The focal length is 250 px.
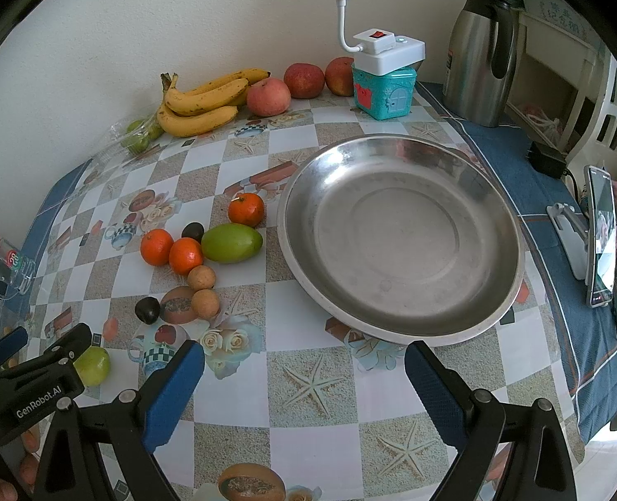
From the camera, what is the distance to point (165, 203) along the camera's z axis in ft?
1.00

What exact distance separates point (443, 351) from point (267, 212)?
218mm

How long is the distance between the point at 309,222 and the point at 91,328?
0.969 feet

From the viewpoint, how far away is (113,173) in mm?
386

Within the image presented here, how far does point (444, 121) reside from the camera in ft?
1.13

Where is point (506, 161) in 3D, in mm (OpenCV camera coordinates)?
(305, -146, 286)

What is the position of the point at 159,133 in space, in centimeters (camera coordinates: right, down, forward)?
(-30.9, -25.3, 42.5)

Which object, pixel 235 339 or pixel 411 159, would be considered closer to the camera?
pixel 235 339

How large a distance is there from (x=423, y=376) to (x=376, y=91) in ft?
1.19

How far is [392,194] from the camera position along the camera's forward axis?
0.26 metres

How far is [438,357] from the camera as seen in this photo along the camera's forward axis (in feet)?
0.56

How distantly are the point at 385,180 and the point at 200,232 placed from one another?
211 millimetres

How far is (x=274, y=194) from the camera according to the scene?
28.1cm

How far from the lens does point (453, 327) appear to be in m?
0.16

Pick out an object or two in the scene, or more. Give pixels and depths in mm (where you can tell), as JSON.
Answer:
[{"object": "teal plastic box", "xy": [384, 91], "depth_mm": 301}, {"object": "brushed steel flask", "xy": [480, 59]}, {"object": "smooth oval green mango", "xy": [232, 242], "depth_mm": 218}, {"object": "glossy plastic tablecloth", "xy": [304, 384], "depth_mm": 173}]

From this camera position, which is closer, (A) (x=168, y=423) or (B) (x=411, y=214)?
(A) (x=168, y=423)

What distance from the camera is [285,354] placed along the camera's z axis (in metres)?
0.19

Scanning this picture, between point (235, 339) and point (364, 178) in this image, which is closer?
point (235, 339)
